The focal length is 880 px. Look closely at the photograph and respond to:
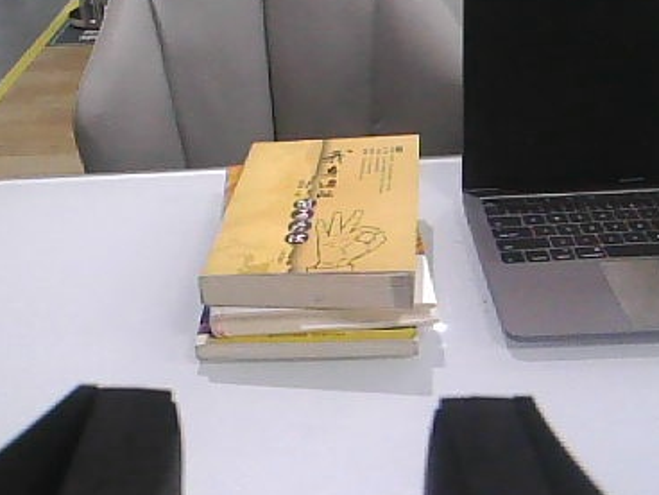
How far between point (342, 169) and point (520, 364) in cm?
21.4

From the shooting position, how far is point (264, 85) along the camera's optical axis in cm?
112.5

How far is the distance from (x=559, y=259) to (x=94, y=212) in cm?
40.9

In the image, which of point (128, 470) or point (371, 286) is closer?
point (128, 470)

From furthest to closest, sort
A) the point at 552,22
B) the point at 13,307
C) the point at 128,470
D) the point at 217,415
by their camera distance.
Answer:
the point at 552,22 > the point at 13,307 > the point at 217,415 > the point at 128,470

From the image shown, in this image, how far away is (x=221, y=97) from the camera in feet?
3.622

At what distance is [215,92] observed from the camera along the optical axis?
109.9 centimetres

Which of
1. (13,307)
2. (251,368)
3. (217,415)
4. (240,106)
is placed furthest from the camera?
(240,106)

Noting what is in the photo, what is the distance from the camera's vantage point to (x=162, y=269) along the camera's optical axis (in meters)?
0.710

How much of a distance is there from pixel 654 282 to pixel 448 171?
245 millimetres

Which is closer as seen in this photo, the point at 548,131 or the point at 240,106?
the point at 548,131

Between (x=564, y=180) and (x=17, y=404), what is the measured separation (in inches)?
19.22

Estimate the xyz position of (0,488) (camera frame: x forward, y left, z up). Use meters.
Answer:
(0.084, 0.032, -0.023)

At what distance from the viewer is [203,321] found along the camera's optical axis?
0.620m

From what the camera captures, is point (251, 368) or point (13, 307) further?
point (13, 307)

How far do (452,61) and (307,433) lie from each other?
608 millimetres

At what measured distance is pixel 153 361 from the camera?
611 mm

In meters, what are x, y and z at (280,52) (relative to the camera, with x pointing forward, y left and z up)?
(1.117, 0.063, 0.247)

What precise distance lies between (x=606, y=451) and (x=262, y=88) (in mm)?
727

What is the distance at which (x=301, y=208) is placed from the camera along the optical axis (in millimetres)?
655

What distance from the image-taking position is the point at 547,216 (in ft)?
2.427

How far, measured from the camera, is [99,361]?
0.613 m

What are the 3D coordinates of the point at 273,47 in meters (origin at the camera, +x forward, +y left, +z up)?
(1.118, 0.072, 0.254)
